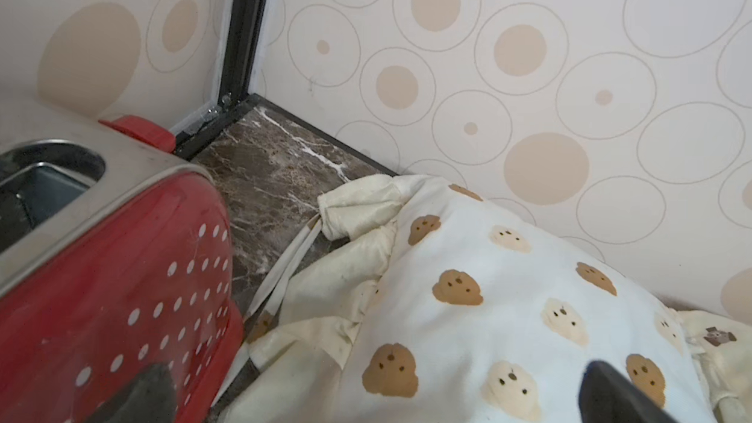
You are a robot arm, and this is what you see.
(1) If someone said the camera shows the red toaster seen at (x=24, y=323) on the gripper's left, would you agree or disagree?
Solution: agree
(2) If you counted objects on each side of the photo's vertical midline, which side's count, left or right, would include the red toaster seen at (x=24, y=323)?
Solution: left
